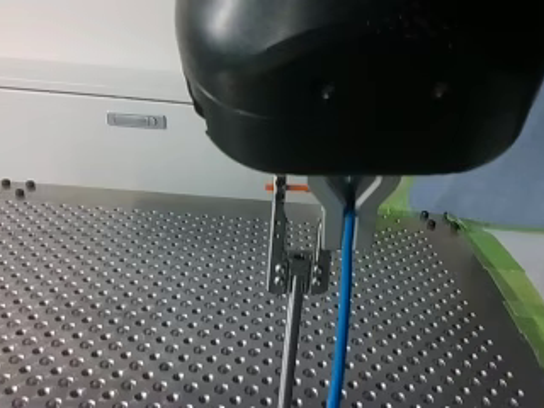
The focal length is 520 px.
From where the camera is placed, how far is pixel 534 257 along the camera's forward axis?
0.576 meters

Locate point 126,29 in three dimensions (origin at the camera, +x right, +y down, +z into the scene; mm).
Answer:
(-349, -420, 1292)

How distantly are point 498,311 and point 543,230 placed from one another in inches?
10.71

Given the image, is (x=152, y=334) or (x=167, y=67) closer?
(x=152, y=334)

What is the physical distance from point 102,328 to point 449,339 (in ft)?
0.895

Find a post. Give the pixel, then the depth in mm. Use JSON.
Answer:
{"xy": [293, 283], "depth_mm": 263}

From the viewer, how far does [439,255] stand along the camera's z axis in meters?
0.557

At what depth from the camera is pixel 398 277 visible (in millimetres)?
503

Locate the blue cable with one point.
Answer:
(344,306)

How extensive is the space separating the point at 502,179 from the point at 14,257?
0.740m

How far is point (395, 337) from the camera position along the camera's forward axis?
0.412 metres

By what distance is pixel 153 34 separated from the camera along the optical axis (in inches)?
51.00

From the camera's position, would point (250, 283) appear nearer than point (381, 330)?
No

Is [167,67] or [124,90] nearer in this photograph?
[124,90]

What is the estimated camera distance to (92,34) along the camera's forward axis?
1296 mm

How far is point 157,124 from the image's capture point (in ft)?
3.611

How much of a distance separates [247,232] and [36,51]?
0.994m

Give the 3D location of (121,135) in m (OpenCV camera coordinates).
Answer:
(-0.312, -0.143, 1.109)

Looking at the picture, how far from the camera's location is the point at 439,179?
2.934 feet
